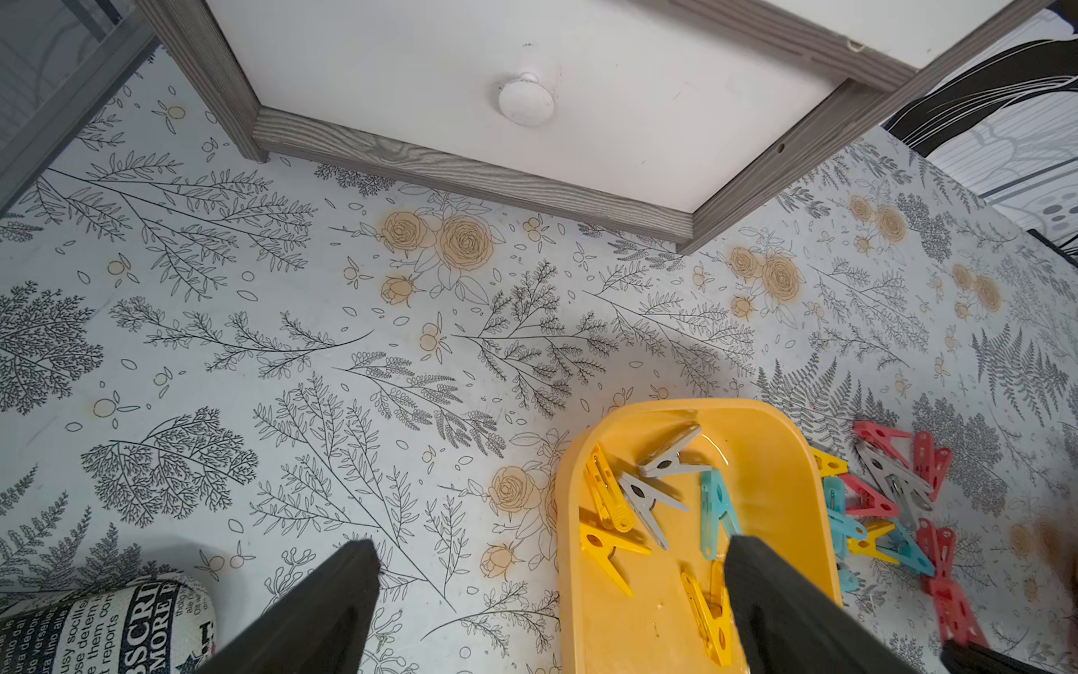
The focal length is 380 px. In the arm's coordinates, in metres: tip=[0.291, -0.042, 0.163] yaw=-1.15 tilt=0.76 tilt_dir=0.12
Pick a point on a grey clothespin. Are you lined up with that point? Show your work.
Grey clothespin: pixel (642, 495)
Going straight down, the gripper lands at: (480, 485)
Gap right in the image ~ 0.106 m
Gap up in the image ~ -0.008 m
Image right, in the arm's axes = (cos(yaw), sin(yaw)) = (cos(-1.15), sin(-1.15)) = (0.408, -0.913)
Image up, in the arm's axes = (-sin(yaw), cos(yaw)) = (0.913, 0.408)
Move = gap right * image right + gap up * image up = 0.106 * (0.408, -0.913) + (-0.008) * (0.913, 0.408) = (0.036, -0.100) m
New position = tip + move = (0.291, -0.042) + (0.036, -0.100) = (0.327, -0.142) m
Distance to move = sqrt(0.036**2 + (-0.100)**2) = 0.106 m
Lined up (within 0.02 m)? 0.106 >= 0.02, so no
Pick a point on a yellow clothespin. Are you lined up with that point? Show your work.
Yellow clothespin: pixel (601, 541)
Going straight down, the gripper lands at: (480, 485)
Gap right in the image ~ 0.077 m
Gap up in the image ~ -0.033 m
Image right, in the arm's axes = (cos(yaw), sin(yaw)) = (cos(-1.15), sin(-1.15)) = (0.408, -0.913)
Image up, in the arm's axes = (-sin(yaw), cos(yaw)) = (0.913, 0.408)
Move = gap right * image right + gap up * image up = 0.077 * (0.408, -0.913) + (-0.033) * (0.913, 0.408) = (0.001, -0.084) m
New position = tip + move = (0.291, -0.042) + (0.001, -0.084) = (0.292, -0.126) m
Distance to move = sqrt(0.001**2 + (-0.084)**2) = 0.084 m
Lined up (within 0.02 m)? 0.084 >= 0.02, so no
